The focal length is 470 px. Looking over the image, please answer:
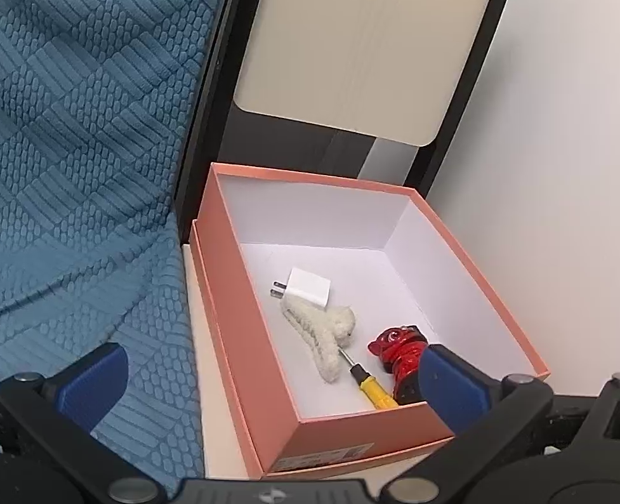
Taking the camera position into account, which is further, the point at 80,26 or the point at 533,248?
the point at 533,248

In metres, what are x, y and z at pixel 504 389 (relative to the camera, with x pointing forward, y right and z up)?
(0.101, 0.046, -0.032)

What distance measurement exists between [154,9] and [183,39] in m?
0.05

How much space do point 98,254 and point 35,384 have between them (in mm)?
479

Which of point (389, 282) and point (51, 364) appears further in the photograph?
point (389, 282)

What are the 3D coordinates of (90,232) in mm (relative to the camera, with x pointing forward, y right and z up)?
(548, -271, 24)

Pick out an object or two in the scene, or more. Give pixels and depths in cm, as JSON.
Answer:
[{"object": "white plug charger", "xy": [308, 289], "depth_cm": 56.9}, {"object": "blue quilted cushion", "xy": [41, 113], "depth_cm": 45.7}, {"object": "open pink box", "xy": [250, 342], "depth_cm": 39.4}, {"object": "red figurine", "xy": [400, 358], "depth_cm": 50.6}, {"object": "yellow-handled screwdriver", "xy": [371, 386], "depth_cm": 49.5}, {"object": "fluffy white hair clip", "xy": [320, 332], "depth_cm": 51.7}]

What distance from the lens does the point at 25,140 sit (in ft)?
1.56

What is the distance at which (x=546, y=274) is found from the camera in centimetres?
63.9

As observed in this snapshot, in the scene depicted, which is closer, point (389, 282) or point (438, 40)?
point (438, 40)

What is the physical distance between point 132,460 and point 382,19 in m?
0.53

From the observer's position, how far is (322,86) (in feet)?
1.80

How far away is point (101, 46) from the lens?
441 millimetres

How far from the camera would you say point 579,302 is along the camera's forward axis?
581 millimetres

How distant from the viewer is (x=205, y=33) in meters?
0.47

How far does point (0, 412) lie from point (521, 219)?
723 mm

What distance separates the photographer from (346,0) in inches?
19.22

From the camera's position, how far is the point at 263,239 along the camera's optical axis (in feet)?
2.12
